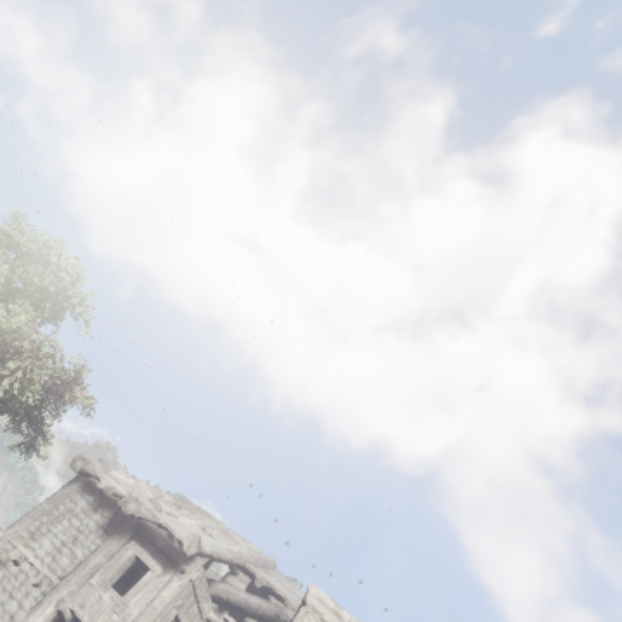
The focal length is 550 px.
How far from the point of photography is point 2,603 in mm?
15088

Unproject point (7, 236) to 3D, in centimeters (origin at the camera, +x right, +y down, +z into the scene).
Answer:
(-1184, -292, 2005)

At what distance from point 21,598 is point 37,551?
128 cm

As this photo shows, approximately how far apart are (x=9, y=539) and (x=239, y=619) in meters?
7.96

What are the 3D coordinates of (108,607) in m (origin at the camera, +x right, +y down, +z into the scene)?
(-5.47, 7.62, 15.35)

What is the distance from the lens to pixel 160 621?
15.7 metres

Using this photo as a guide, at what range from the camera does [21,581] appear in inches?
613

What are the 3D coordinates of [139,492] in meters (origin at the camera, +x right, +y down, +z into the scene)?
(-5.68, 5.71, 18.41)

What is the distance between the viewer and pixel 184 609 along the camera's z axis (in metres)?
16.6

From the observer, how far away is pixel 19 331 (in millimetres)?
16888

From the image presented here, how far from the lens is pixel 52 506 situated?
1733cm

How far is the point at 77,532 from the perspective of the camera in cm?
1681

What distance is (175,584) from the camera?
51.9ft

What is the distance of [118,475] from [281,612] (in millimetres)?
6661

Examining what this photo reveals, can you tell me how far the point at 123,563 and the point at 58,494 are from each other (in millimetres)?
3237

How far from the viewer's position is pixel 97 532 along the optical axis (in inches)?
662
